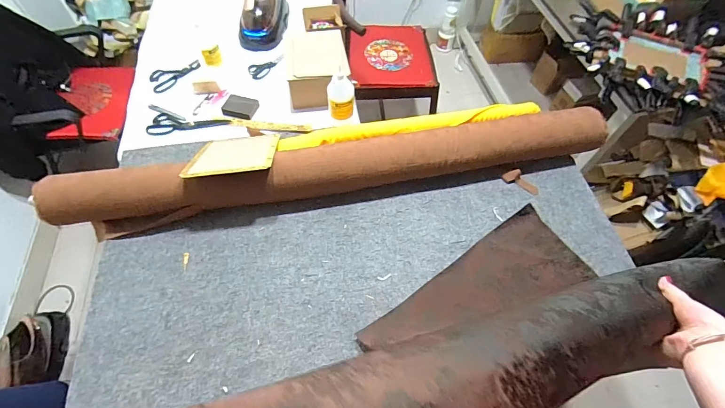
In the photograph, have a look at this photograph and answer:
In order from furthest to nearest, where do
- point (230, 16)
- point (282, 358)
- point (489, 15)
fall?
point (489, 15), point (230, 16), point (282, 358)

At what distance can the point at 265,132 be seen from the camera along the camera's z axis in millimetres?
1061

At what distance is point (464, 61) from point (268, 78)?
1.480m

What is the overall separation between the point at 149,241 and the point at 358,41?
1.257 meters

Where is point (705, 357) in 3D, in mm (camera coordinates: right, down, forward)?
(389, 173, 409)

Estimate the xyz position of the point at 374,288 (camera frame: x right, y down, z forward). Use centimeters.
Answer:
(2.7, 19.8, 84.5)

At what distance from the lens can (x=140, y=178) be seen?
817 millimetres

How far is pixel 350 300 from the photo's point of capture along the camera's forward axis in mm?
829

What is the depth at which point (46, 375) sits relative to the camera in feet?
4.436

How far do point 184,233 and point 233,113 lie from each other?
0.398m

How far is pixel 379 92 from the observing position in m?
1.616

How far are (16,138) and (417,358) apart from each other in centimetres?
176.2

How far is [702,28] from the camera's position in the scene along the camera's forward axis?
48.03 inches

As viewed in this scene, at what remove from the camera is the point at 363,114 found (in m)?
2.054

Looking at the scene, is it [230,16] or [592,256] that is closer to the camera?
[592,256]

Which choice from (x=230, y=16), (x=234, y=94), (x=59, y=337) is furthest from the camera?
(x=59, y=337)

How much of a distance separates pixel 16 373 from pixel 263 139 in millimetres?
1250

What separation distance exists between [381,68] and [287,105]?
67.0 cm

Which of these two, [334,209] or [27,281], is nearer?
[334,209]

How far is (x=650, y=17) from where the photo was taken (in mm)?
1265

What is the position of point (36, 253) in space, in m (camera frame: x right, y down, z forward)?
(-1.356, 0.205, 1.503)

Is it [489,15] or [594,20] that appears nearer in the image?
[594,20]

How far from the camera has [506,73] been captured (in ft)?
7.180
